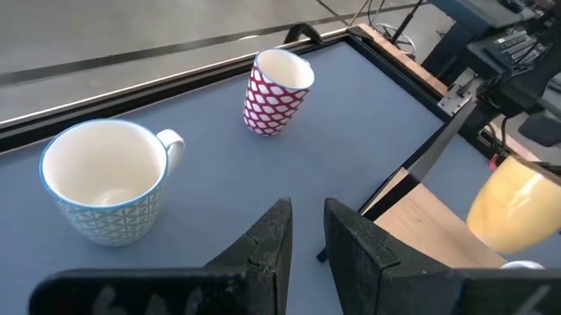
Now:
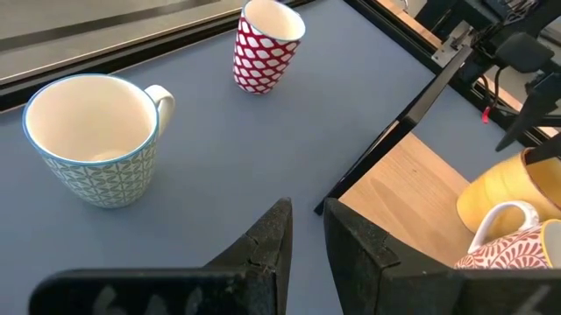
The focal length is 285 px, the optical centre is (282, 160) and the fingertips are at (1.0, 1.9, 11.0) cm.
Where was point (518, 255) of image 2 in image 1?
out of view
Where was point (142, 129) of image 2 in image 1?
[151, 174]
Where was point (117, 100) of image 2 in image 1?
[129, 144]
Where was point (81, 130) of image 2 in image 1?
[93, 172]
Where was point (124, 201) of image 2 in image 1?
[127, 241]
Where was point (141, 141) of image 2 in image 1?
[149, 186]
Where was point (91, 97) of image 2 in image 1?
[106, 141]
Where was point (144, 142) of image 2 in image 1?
[151, 188]
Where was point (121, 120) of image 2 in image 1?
[132, 162]
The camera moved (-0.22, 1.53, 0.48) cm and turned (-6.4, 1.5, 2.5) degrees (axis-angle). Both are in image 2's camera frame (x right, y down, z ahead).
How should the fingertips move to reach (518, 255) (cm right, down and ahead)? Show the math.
In image 1: out of view, so can't triangulate
Depth by eye ≈ 24.7 cm
Right of the camera ≈ 20.7 cm
Down from the camera ≈ 8.3 cm
Offset = (right, down, depth) − fingertips = (20.7, 8.3, 24.7) − (1.0, 1.9, 11.0) = (19.7, 6.4, 13.7) cm
Between the fingers? no
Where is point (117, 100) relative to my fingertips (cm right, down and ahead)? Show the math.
In image 1: (129, 144)
Lens distortion: small, but the parallax is too slight for a reliable depth
Depth by eye ≈ 24.4 cm
Right of the camera ≈ -14.3 cm
Down from the camera ≈ -5.2 cm
Offset = (right, down, depth) − fingertips = (-14.3, -5.2, 24.4) − (1.0, 1.9, 11.0) = (-15.3, -7.1, 13.4) cm
Between the fingers? no
